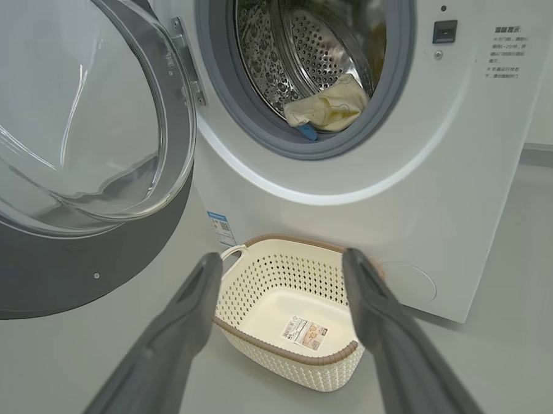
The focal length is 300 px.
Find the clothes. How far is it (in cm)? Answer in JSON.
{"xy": [330, 107], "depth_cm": 47.4}
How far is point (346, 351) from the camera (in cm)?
37.9
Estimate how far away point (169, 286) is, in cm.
72.8
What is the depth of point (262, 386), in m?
0.489
